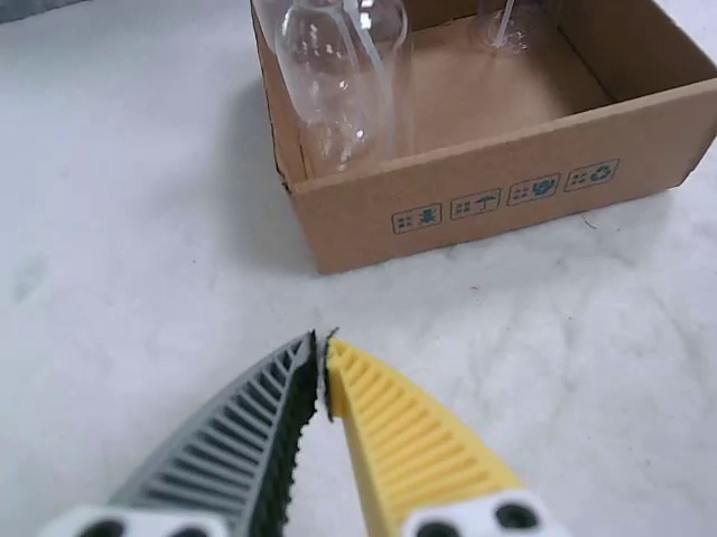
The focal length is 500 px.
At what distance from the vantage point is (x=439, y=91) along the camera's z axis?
0.278 meters

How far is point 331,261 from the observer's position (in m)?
0.216

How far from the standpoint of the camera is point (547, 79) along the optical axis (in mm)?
269

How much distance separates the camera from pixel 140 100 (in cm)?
32.6

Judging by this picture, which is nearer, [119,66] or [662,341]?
[662,341]

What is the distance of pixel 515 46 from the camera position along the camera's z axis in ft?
0.925

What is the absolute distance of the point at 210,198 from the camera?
0.265 m

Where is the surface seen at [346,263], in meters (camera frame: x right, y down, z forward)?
(-0.006, -0.003, 0.219)

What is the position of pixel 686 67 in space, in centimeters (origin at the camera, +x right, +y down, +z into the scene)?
(12.5, -7.8, 19.4)

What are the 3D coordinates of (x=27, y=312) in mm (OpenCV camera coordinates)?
(-162, 20, 248)

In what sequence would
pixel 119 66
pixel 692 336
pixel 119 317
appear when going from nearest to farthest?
pixel 692 336 → pixel 119 317 → pixel 119 66

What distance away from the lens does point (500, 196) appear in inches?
7.98

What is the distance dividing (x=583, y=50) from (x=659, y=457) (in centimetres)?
20.2

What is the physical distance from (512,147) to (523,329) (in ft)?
0.227

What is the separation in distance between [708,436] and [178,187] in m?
0.258

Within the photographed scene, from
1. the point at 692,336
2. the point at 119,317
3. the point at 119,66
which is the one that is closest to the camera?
the point at 692,336

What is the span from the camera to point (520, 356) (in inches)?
7.53

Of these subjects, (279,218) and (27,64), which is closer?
(279,218)

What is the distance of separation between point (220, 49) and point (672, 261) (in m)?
0.296

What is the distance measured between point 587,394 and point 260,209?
16.8cm

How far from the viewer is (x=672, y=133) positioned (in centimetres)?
18.8

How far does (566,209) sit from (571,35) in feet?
0.383
